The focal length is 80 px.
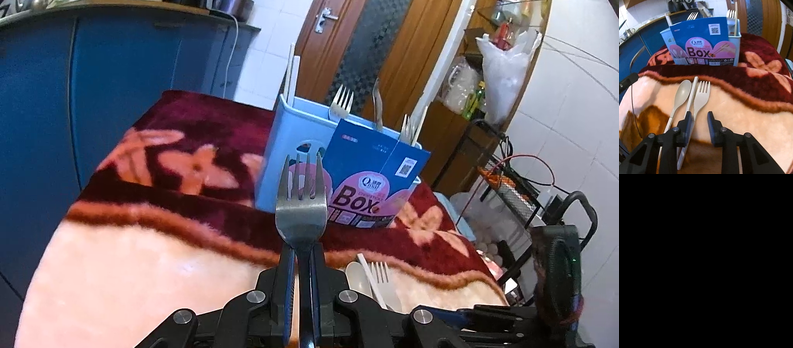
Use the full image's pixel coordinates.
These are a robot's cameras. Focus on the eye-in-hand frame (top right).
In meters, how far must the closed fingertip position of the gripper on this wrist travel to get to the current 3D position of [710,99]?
0.035

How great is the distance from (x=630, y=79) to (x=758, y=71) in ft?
0.882

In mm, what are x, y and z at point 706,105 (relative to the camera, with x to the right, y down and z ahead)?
(1, 32, 138)

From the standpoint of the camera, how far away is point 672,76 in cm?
19.7

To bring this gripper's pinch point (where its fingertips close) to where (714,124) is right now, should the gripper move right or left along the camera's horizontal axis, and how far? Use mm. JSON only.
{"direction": "right", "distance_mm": 20}

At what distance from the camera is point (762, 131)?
9.4cm

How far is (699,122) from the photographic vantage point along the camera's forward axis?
0.121 metres

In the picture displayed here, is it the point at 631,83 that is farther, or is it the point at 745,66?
the point at 745,66

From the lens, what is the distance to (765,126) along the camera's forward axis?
0.319 ft

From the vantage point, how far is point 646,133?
0.375ft

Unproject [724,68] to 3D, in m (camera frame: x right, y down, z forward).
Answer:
(0.043, -0.043, 0.187)

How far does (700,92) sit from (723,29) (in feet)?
0.424

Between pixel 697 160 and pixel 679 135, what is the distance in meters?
0.062

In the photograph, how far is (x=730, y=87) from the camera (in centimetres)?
15.2

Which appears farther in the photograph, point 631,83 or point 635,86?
point 635,86

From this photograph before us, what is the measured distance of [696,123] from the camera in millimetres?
121

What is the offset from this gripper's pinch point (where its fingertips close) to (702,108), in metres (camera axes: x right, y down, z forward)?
(0.004, -0.010, 0.010)

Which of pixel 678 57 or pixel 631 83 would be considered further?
pixel 678 57

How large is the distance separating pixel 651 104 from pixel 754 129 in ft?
0.705

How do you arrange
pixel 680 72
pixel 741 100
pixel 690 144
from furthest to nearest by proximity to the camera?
pixel 680 72 > pixel 741 100 > pixel 690 144

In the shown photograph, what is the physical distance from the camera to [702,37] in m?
0.143

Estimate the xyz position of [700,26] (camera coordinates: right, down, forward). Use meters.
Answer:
(-0.007, -0.115, 0.125)

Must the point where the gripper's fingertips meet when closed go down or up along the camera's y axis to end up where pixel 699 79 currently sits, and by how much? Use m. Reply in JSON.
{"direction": "up", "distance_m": 0.062}

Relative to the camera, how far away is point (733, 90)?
0.147 meters

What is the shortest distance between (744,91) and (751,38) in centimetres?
31.3

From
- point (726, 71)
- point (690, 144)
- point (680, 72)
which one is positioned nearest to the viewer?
point (690, 144)

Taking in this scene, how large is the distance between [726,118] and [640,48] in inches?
30.04
